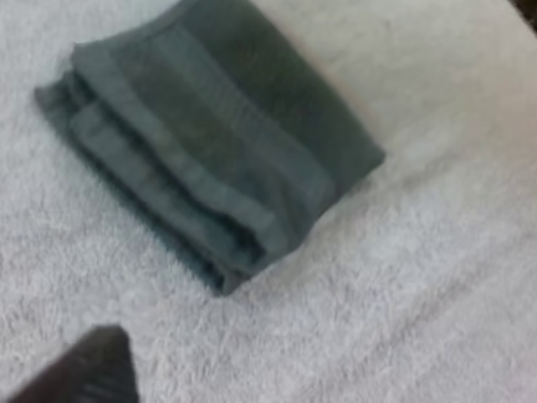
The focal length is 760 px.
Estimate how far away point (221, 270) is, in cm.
41.0
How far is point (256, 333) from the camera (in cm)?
41.1
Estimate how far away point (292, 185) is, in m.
0.44
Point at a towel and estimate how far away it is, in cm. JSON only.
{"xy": [210, 126], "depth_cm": 43.2}
